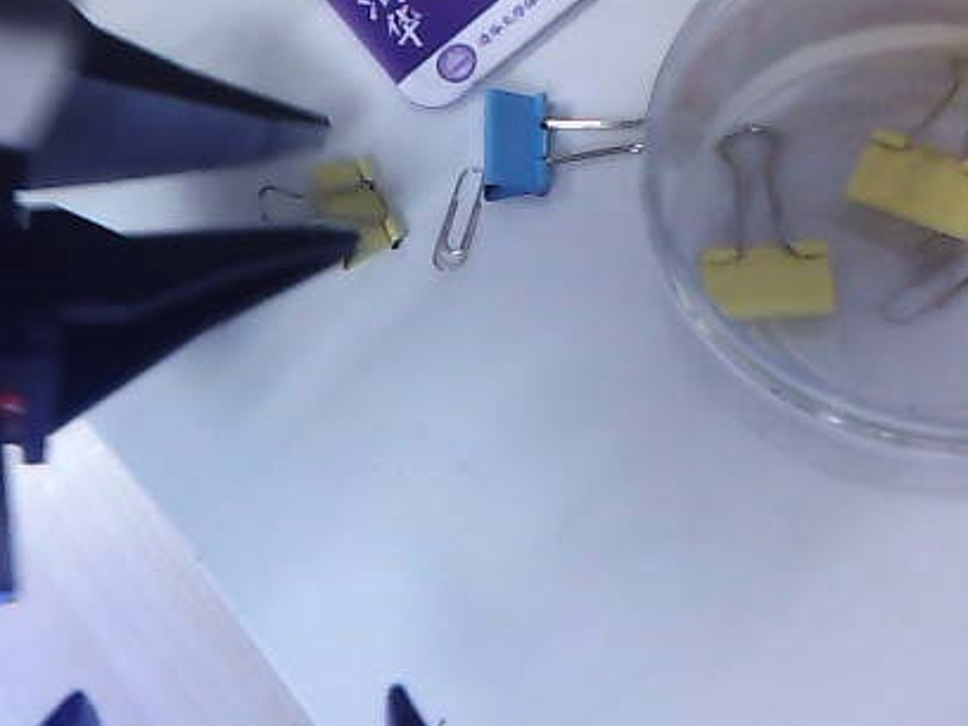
<question>Should a gripper that must stay clear of the blue clip near (x=516, y=169) avoid moving right from the paper clip near (x=779, y=281), as seen by the camera?</question>
<answer>No</answer>
<question>If the image is read out row by row starting from the top, is the blue clip near (x=516, y=169) reached after the paper clip near (x=779, y=281)?</question>
<answer>No</answer>
